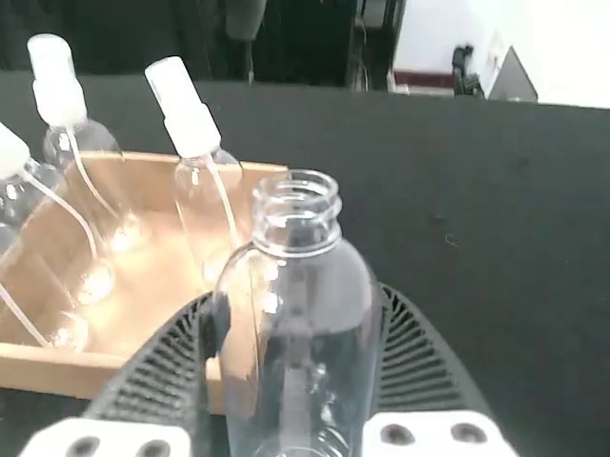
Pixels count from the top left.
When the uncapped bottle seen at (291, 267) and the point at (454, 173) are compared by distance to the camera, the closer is the uncapped bottle seen at (291, 267).
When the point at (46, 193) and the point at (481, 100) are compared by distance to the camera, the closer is the point at (46, 193).
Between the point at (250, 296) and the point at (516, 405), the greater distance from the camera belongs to the point at (516, 405).
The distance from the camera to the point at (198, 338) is 4.1 inches.
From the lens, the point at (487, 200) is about 13.0 inches away.
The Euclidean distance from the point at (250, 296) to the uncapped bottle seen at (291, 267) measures 0.5 inches.
